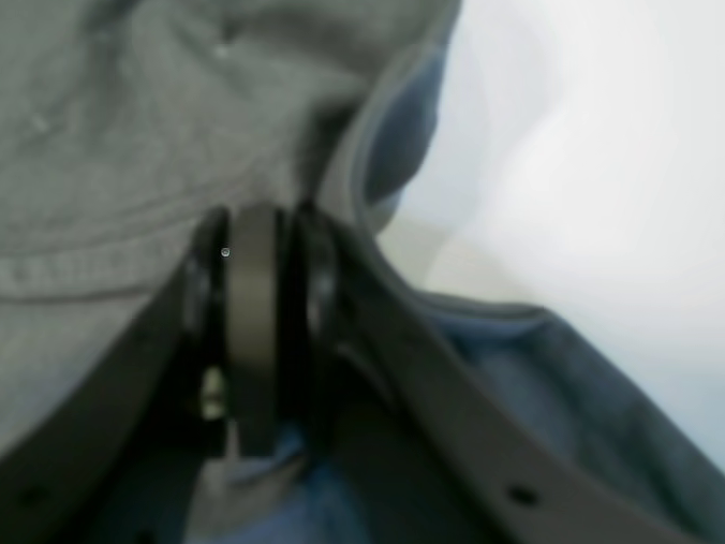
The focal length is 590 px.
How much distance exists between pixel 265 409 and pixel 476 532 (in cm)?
4.3

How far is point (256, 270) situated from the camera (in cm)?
9.2

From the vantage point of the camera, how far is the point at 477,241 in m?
0.145

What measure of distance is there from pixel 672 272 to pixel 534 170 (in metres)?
0.038

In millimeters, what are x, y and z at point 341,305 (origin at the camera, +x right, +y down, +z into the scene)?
(-4, 5, 93)

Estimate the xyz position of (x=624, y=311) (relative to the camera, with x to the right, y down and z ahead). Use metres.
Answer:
(0.059, 0.009, 0.145)

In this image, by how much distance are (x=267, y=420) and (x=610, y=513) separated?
52 mm

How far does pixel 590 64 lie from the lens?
144 mm

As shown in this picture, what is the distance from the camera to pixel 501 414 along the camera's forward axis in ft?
0.239

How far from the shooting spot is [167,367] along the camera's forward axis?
0.077 m

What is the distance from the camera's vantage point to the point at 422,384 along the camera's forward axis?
0.076 m

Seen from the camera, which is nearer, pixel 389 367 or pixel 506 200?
pixel 389 367

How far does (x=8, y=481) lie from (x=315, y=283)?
0.052 meters

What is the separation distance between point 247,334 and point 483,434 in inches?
1.55

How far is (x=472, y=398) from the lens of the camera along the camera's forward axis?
75 millimetres

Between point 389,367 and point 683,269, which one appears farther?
point 683,269

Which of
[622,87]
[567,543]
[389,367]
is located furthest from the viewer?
[622,87]

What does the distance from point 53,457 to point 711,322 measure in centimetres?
14.0

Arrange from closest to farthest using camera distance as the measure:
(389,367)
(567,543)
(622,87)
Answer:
(567,543)
(389,367)
(622,87)

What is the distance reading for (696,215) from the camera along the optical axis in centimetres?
14.4

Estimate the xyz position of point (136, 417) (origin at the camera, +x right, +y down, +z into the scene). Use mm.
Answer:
(-27, 17, 66)

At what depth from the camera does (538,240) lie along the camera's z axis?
145 mm

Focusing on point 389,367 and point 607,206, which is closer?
point 389,367
